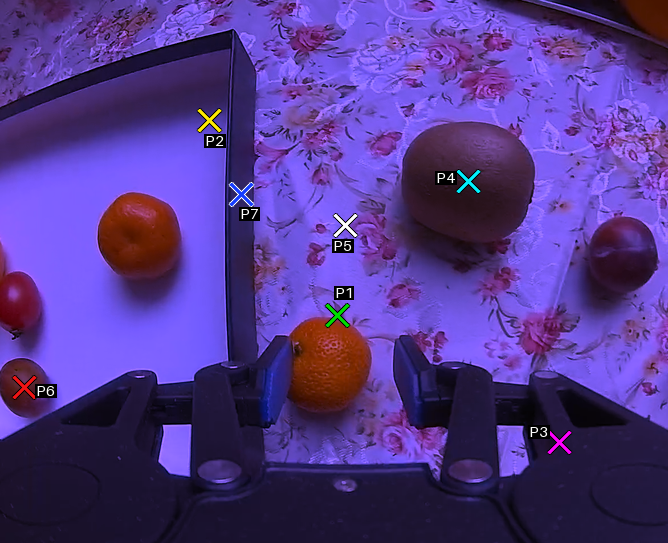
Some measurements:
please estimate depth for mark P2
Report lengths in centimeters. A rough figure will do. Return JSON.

{"result_cm": 22}

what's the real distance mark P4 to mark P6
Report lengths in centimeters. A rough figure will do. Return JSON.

{"result_cm": 25}

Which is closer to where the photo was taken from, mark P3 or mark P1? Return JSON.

{"result": "mark P3"}

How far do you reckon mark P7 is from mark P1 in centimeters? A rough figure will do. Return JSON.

{"result_cm": 7}

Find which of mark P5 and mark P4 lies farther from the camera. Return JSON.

{"result": "mark P5"}

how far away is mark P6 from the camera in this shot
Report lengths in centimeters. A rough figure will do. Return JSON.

{"result_cm": 18}

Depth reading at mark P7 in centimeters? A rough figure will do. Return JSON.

{"result_cm": 19}

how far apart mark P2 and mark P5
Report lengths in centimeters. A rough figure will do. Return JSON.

{"result_cm": 10}

